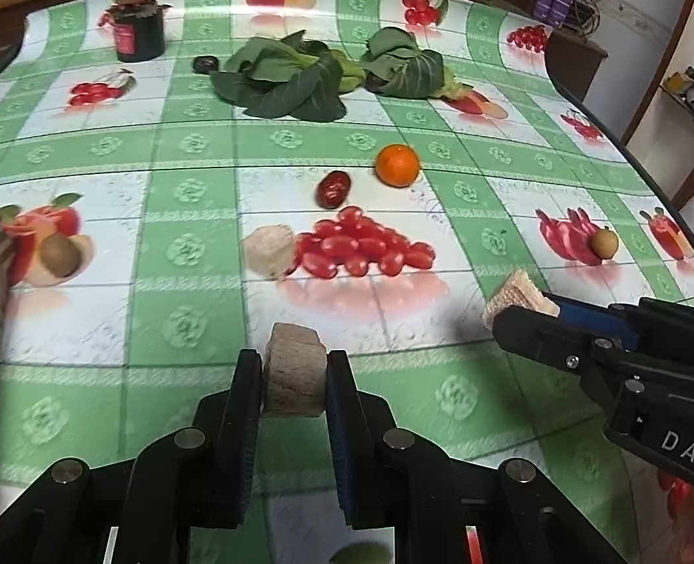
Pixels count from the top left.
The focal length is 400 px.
Q: Would the green checked tablecloth @ 178,206 be farther from the viewpoint than the dark jar @ 138,31? True or false?
A: false
Q: What is the distance between the camera and the red date @ 333,188, in millimeters?
A: roughly 236 millimetres
Q: In this image, is the kiwi @ 61,254 over 400 millimetres away from the camera? True or false?
A: false
